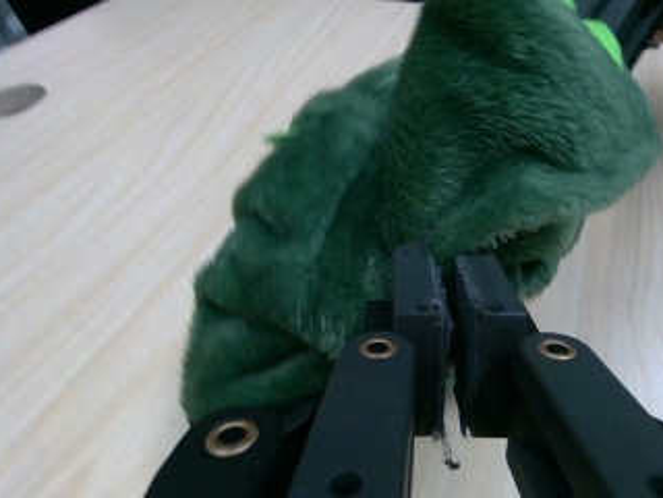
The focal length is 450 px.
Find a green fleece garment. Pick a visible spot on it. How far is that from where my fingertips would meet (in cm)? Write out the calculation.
Where the fingertips would meet: at (438, 279), depth ~ 11.4 cm
Green fleece garment: at (485, 140), depth ~ 9.6 cm
Forward = object depth - fingertip depth = 9.6 - 11.4 = -1.8 cm
Right of the fingertips ~ 0.9 cm
Down from the fingertips ~ -3.1 cm
Total distance = sqrt(forward**2 + right**2 + down**2) = sqrt((-1.8)**2 + 0.9**2 + (-3.1)**2) = 3.7 cm
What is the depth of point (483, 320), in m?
0.076
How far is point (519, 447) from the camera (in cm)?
7.5
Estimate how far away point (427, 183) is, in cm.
10.2
